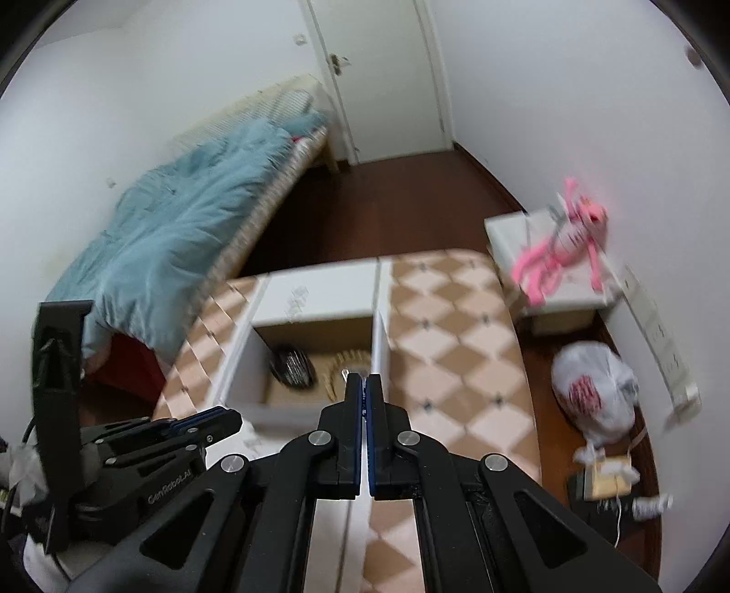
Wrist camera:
Depth-wise, which is further back, pixel <391, 123> or pixel <170, 324>? pixel <391, 123>
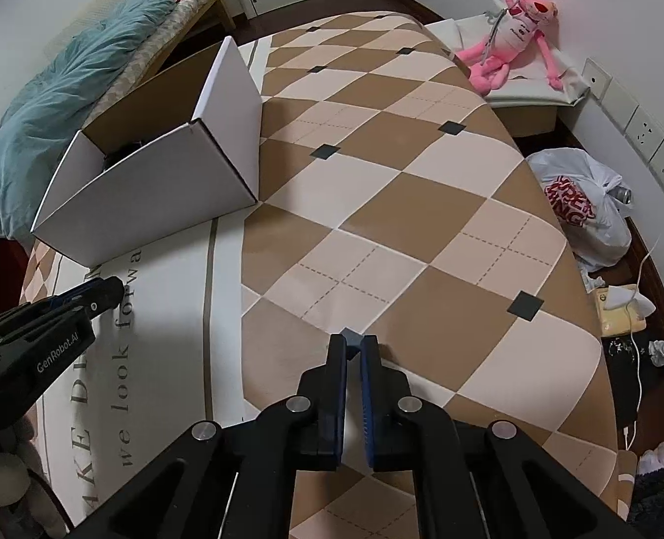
Depth-wise, which is further back, pixel <448, 46> or pixel <516, 247>? pixel <448, 46>
